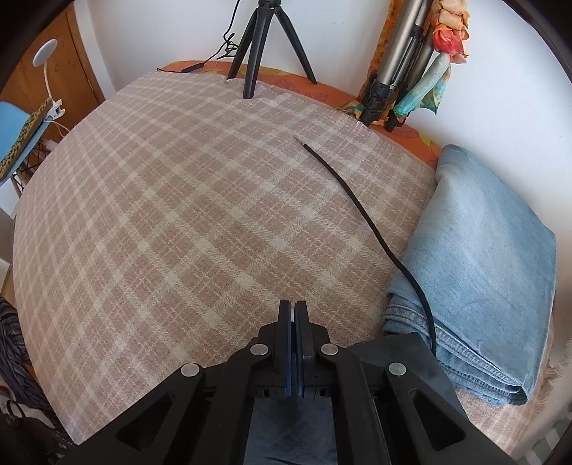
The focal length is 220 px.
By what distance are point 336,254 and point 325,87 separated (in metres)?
0.313

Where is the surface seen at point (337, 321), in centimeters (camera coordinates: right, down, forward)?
(3.7, 5.5, 15.9)

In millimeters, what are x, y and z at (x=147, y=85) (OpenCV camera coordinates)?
(-337, -389, 338)

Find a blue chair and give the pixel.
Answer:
[14, 132]

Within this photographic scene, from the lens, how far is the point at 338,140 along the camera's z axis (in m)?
0.237

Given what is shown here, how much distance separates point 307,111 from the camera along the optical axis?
0.846 feet

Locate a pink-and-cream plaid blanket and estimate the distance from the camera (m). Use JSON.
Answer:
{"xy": [186, 215], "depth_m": 0.189}

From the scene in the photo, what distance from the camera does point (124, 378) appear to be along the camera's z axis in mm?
126

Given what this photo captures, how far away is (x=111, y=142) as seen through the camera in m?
0.241

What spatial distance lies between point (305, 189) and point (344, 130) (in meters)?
0.117

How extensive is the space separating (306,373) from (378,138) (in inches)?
10.93

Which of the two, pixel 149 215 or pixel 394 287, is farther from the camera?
pixel 149 215

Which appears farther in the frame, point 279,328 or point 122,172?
point 122,172

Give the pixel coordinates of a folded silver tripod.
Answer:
(400,64)

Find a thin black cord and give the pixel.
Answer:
(359, 206)

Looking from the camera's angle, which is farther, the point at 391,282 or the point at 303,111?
the point at 303,111

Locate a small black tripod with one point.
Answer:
(260, 42)

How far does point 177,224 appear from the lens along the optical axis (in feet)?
0.605

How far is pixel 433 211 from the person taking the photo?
168 millimetres

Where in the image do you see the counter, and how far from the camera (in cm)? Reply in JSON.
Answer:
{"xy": [411, 138], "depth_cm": 26.0}

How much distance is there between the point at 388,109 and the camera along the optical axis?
0.233 metres

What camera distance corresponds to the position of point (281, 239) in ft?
0.599

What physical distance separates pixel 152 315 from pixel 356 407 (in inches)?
6.59
